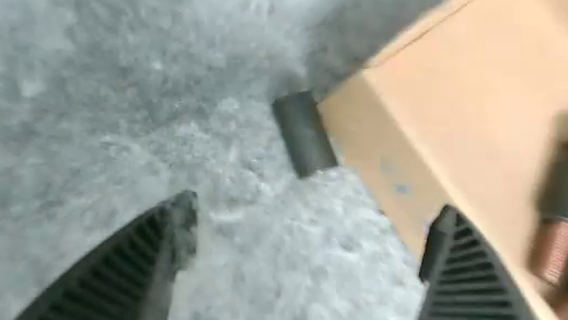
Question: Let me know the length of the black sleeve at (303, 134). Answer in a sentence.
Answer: The physical length of the black sleeve at (303, 134) comes to roughly 1.3 in.

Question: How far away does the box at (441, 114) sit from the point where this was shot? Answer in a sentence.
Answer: Relative to the camera, the box at (441, 114) sits at a depth of 9.2 in.

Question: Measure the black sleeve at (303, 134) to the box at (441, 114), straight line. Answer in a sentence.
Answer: In the real scene, the black sleeve at (303, 134) and the box at (441, 114) are separated by 3.0 in, point to point.

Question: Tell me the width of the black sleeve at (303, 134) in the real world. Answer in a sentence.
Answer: The breadth of the black sleeve at (303, 134) is about 0.7 in.

